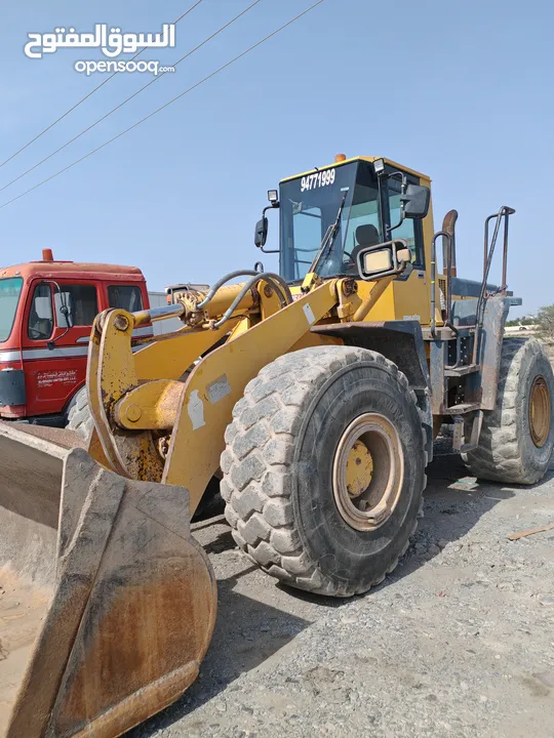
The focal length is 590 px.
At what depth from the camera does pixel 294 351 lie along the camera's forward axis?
3.78m

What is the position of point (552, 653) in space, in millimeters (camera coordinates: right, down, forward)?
(1251, 1293, 2689)

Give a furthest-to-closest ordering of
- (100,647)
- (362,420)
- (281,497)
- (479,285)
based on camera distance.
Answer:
1. (479,285)
2. (362,420)
3. (281,497)
4. (100,647)

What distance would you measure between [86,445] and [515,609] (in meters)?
2.45

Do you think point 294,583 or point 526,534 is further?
point 526,534

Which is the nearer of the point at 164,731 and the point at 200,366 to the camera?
the point at 164,731

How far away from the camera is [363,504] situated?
3.50 m

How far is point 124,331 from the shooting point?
3.29 m

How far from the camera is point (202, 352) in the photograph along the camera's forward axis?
4184 millimetres

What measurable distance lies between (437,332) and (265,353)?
78.1 inches

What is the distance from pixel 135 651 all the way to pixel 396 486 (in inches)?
74.7

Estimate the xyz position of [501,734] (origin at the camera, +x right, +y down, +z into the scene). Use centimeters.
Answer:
(81, 132, 214)

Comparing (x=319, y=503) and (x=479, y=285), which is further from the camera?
(x=479, y=285)

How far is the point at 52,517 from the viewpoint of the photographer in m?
2.89

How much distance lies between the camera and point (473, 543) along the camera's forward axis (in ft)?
13.4

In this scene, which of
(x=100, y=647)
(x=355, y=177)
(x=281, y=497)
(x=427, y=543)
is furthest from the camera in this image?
(x=355, y=177)

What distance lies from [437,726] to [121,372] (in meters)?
2.22

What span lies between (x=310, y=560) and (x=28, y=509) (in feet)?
4.86

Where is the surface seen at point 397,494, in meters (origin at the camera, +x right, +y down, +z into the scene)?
(0.72, 0.75, 3.54)

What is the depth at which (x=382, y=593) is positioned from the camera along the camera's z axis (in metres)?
3.33

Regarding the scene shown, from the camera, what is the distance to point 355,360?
3404mm

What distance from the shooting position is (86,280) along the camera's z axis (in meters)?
8.17

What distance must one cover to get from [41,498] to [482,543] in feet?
9.46
